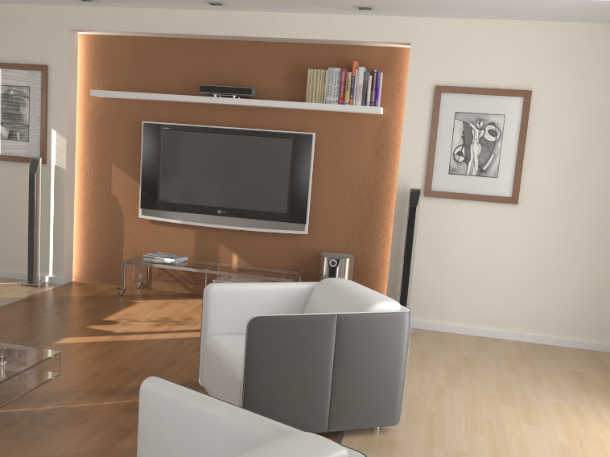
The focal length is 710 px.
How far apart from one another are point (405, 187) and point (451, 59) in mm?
1064

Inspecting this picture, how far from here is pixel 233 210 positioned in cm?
638

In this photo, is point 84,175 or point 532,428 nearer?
point 532,428

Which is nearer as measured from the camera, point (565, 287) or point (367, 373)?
point (367, 373)

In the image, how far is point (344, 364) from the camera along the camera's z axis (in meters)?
3.51

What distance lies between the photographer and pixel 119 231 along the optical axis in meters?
6.71

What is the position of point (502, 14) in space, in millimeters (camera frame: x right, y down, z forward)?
(1463, -1587, 5418)

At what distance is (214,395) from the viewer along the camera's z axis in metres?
3.72

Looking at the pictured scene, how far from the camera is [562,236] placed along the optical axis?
18.7 ft

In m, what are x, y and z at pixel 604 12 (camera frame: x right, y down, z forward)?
(2.09, -1.50, 5.12)

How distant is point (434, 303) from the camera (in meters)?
5.96

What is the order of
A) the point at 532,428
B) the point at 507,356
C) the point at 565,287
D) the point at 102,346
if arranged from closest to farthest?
the point at 532,428, the point at 102,346, the point at 507,356, the point at 565,287

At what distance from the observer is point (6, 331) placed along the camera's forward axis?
16.3 feet

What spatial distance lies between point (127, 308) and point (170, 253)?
0.89m

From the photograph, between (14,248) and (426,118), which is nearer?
(426,118)

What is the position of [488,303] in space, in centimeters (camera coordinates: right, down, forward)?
(150, 62, 588)

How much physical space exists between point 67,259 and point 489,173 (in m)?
3.88

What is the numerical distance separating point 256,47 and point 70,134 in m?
1.88

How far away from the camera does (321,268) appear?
6083mm

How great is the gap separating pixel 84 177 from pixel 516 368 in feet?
13.9

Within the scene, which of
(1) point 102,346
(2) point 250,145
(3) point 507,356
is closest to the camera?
(1) point 102,346

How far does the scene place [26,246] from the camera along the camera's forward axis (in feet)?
21.8

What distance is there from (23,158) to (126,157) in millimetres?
939
